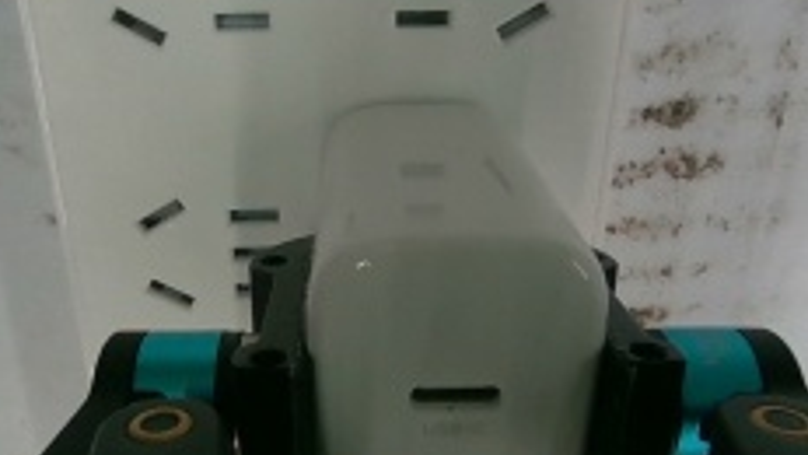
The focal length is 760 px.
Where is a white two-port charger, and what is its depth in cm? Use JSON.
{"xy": [456, 299], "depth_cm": 7.3}
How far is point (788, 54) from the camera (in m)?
0.14
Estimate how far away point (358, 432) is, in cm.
7.8
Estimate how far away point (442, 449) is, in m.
0.08
